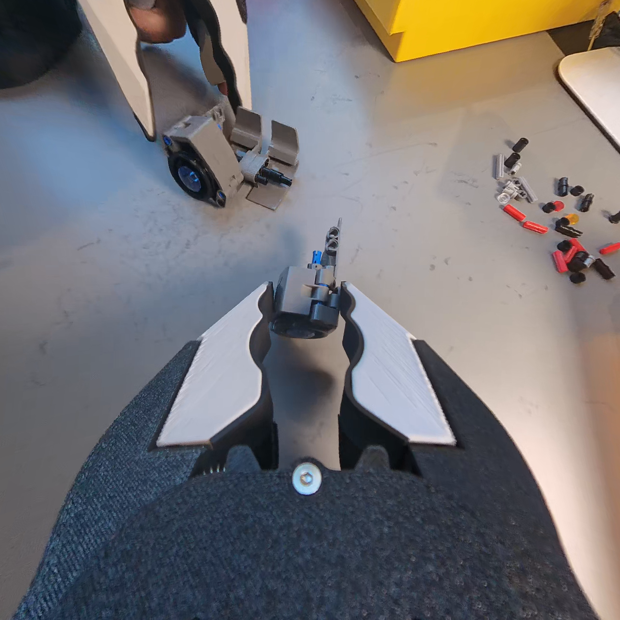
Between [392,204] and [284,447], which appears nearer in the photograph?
[284,447]

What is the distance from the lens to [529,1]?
23.3 centimetres

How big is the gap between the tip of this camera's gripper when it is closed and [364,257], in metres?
0.056

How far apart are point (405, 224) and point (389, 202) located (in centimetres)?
2.2

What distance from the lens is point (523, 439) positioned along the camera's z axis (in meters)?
0.153

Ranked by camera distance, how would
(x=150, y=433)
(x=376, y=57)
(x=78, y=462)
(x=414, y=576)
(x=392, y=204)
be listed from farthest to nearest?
(x=376, y=57) > (x=392, y=204) > (x=78, y=462) > (x=150, y=433) > (x=414, y=576)

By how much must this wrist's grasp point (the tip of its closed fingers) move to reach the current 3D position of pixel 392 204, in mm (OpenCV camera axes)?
(64, -67, 47)

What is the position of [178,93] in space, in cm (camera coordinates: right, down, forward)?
(-11.4, -18.8, 22.5)

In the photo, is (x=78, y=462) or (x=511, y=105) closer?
(x=78, y=462)

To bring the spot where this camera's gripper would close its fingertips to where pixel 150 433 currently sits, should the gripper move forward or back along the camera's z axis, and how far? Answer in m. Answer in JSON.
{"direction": "back", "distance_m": 0.089}

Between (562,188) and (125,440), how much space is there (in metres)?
0.308

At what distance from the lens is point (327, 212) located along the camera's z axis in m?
0.195

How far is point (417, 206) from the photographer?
0.656ft

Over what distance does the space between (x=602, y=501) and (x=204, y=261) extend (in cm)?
27.6

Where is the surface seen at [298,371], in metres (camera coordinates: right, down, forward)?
(-0.007, 0.038, 0.160)

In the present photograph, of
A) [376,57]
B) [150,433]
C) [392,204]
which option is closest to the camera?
[150,433]

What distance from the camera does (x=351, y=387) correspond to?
7.5 centimetres

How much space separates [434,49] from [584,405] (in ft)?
1.050

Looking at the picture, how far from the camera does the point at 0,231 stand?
0.590 feet

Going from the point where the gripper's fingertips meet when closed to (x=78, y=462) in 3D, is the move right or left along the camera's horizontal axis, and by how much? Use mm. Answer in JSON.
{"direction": "left", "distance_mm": 126}

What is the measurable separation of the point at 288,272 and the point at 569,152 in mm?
274

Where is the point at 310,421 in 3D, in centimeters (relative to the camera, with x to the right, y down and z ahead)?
(0.0, 6.5, 15.2)

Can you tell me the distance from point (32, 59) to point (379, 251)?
12.87 inches

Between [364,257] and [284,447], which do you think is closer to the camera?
[284,447]

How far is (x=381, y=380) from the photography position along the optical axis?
3.04 inches

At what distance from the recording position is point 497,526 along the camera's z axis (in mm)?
48

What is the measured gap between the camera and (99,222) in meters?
0.185
